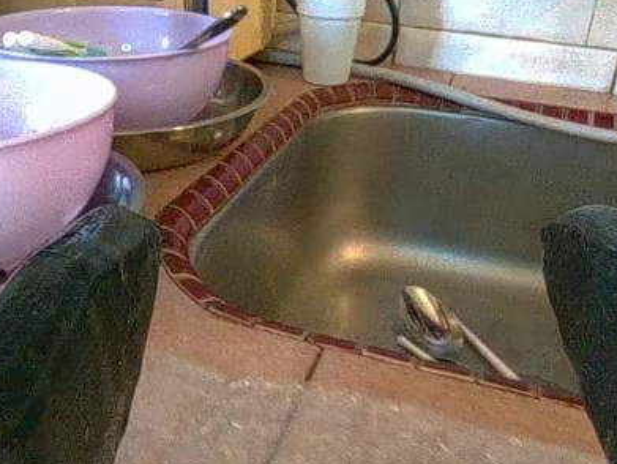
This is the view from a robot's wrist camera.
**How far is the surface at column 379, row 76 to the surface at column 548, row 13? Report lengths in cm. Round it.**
Around 16 centimeters.

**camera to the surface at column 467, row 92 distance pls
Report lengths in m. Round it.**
Roughly 0.52 meters from the viewpoint.

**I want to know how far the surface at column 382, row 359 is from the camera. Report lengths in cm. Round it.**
Roughly 22 centimeters from the viewpoint.

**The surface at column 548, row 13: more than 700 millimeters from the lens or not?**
No.

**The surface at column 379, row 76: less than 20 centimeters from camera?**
No.

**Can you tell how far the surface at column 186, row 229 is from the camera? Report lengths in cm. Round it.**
It's roughly 30 centimeters from the lens.

